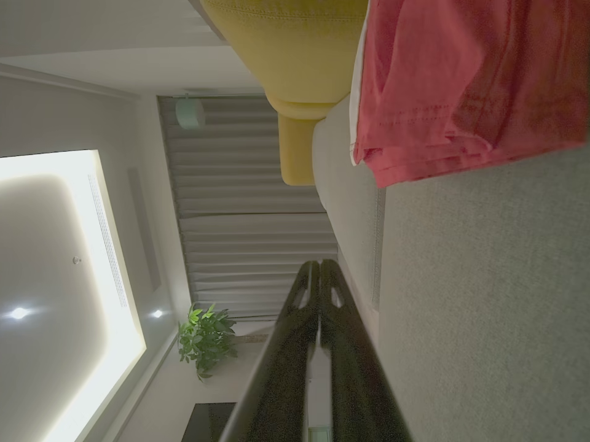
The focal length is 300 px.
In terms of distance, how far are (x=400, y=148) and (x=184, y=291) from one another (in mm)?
4386

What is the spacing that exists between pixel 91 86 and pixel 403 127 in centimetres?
344.2

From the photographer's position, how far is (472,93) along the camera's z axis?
0.122 meters

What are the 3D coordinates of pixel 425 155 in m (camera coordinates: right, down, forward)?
(0.066, -0.033, 0.152)

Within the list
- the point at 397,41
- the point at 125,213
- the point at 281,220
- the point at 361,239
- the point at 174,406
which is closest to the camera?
the point at 397,41

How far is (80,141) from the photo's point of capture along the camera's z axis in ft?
9.220

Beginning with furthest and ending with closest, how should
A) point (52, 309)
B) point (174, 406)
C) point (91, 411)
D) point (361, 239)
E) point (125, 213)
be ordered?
1. point (125, 213)
2. point (174, 406)
3. point (91, 411)
4. point (52, 309)
5. point (361, 239)

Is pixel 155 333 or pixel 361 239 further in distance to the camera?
pixel 155 333

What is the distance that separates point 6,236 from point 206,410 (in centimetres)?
215.1

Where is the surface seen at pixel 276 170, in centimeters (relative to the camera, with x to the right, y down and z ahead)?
(-22.1, -62.6, 386.5)

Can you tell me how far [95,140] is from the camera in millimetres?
2996

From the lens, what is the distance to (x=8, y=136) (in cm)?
213.4

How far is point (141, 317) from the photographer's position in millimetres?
3507

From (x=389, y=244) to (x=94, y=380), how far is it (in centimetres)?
310.4

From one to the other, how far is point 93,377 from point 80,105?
7.730ft

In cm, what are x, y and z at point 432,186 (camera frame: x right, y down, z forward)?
(11.5, -2.9, 24.9)

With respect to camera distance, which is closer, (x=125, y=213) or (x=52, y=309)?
(x=52, y=309)

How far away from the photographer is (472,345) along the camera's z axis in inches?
7.39

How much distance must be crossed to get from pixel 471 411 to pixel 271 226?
3875 mm

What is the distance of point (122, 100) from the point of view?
11.332 ft

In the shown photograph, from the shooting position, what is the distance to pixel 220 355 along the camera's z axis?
3.489 m

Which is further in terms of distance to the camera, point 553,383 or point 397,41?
point 397,41

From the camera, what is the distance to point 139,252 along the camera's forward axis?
3593 millimetres
